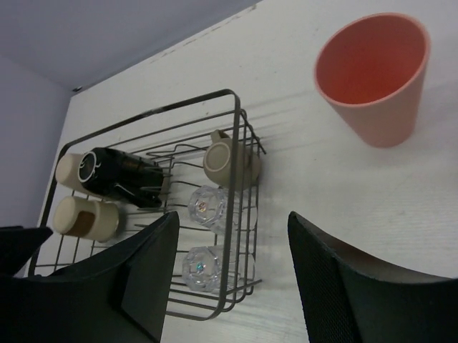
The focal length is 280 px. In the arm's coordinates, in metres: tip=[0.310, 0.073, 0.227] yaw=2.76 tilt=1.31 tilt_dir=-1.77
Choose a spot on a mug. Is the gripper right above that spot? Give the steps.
Mug: pixel (89, 219)
Where the gripper would land: (341, 250)
Offset right in the image ≈ -0.381 m
Offset up in the image ≈ 0.067 m
Image right, in the arm's axes = (cos(yaw), sin(yaw)) = (cos(2.76), sin(2.76)) = (-0.928, 0.372)
Image up, in the arm's axes = (-sin(yaw), cos(yaw)) = (-0.372, -0.928)
Move = offset right × image right + offset up × image up = -0.381 × (-0.928, 0.372) + 0.067 × (-0.372, -0.928) = (0.329, -0.204) m
New position = tip + move = (0.310, 0.073) + (0.329, -0.204) = (0.639, -0.131) m
Length of the move = √(0.329² + (-0.204)²) = 0.387 m
Lined up (within 0.02 m)? 0.387 ≥ 0.02, so no
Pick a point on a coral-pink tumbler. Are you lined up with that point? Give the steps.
Coral-pink tumbler: pixel (371, 66)
Where the gripper would land: (341, 250)
Offset right in the image ≈ 0.070 m
Offset up in the image ≈ 0.168 m
Image right, in the arm's axes = (cos(yaw), sin(yaw)) = (cos(2.76), sin(2.76)) = (-0.928, 0.372)
Image up, in the arm's axes = (-sin(yaw), cos(yaw)) = (-0.372, -0.928)
Move = offset right × image right + offset up × image up = 0.070 × (-0.928, 0.372) + 0.168 × (-0.372, -0.928) = (-0.127, -0.130) m
New position = tip + move = (0.310, 0.073) + (-0.127, -0.130) = (0.183, -0.057) m
Length of the move = √((-0.127)² + (-0.130)²) = 0.182 m
Lined up (within 0.02 m)? 0.182 ≥ 0.02, so no
